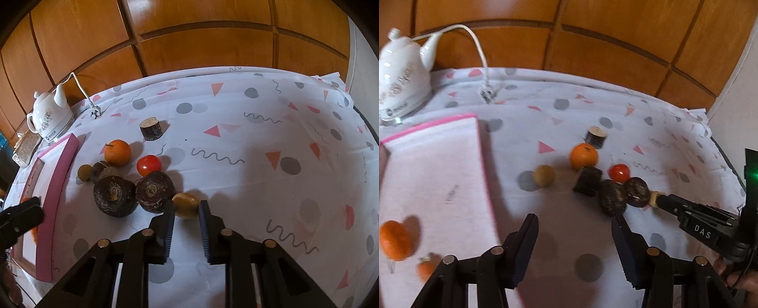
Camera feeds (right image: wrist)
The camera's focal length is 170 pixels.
Prompt: Need the camera-distance difference: pixel (705, 153) minus the pink tray at (436, 130). Use mm.
Response: 230

Prompt: In this picture, how far from the camera is pixel (513, 229)? Use mm.
Response: 154

Prompt: Quick sanity check: pixel (448, 224) more than 60 millimeters out from the camera? (Y/N)
Response: Y

Prompt: Between pixel (454, 50) and pixel (630, 58), which is nearer the lens?
Response: pixel (454, 50)

Prompt: How much distance separates the camera from pixel (497, 81)? Use mm.
Response: 369

